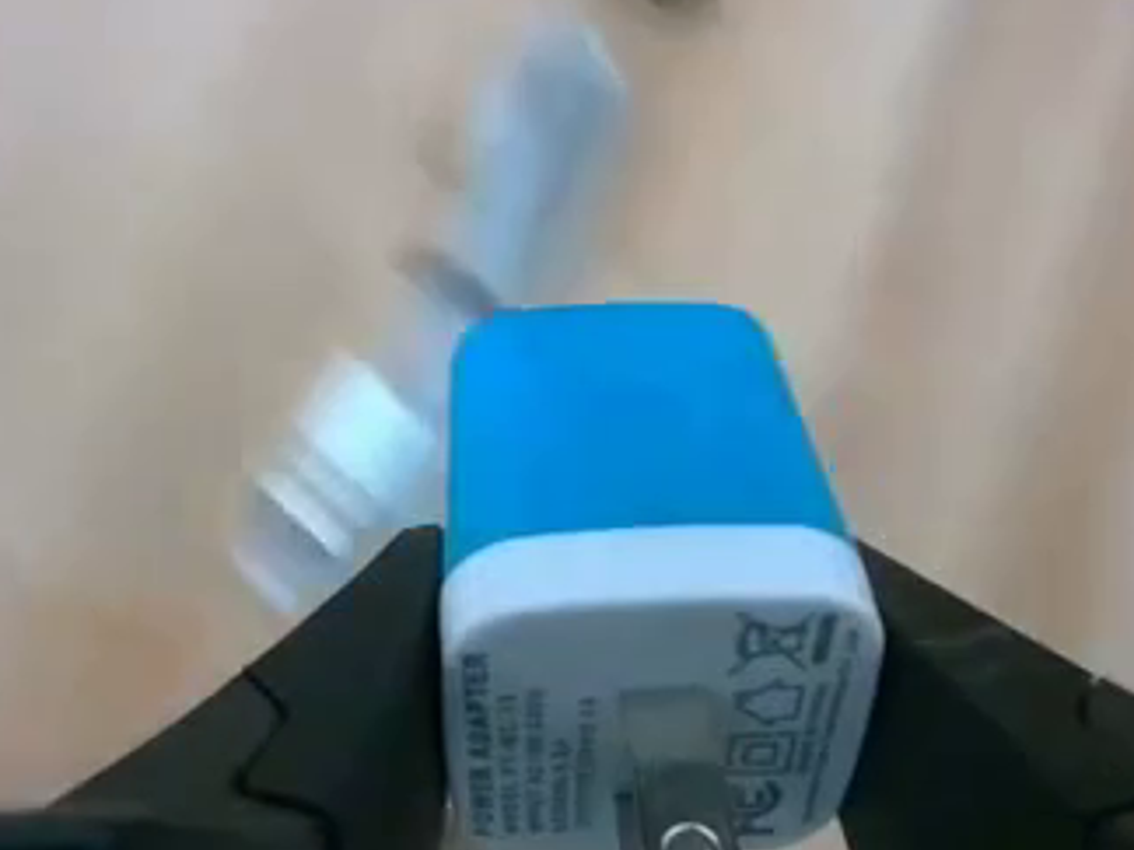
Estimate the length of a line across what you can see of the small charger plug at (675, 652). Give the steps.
Physical size ≈ 3.1 cm
Edges: (442, 652), (880, 652)
Size in the image = 880 − 442 = 438 px
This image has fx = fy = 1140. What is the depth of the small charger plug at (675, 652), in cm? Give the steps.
Depth = focal length × physical size ÷ size in the image = 1140 × 3.1 ÷ 438 = 8.1 cm
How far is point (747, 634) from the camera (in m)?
0.079
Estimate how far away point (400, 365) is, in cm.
24.9
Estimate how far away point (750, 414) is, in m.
0.092
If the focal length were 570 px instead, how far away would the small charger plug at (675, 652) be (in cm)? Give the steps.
Depth = focal length × physical size ÷ size in the image = 570 × 3.1 ÷ 438 = 4.0 cm
